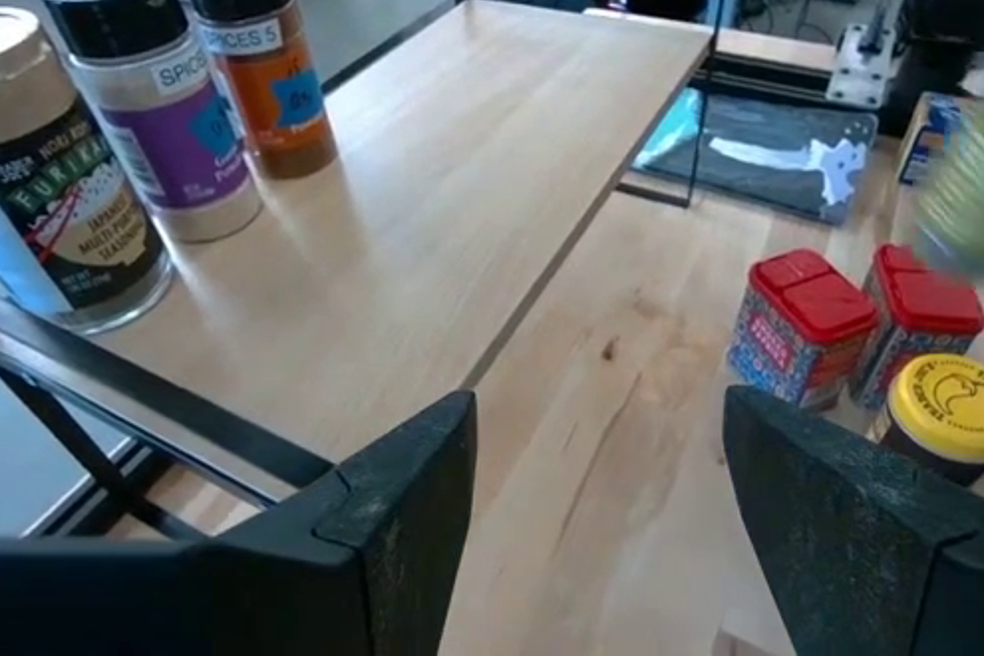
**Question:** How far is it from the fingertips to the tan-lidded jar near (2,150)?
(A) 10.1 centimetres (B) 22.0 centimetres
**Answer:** (B)

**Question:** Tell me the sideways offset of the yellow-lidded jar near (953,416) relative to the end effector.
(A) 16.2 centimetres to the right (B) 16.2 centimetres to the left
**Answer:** (A)

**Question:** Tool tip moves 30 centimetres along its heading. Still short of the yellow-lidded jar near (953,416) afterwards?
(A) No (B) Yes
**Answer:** (A)

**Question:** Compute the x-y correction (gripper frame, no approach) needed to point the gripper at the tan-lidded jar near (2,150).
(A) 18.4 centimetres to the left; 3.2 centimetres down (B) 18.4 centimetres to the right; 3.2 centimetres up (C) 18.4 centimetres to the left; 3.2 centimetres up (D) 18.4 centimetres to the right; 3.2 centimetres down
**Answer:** (C)

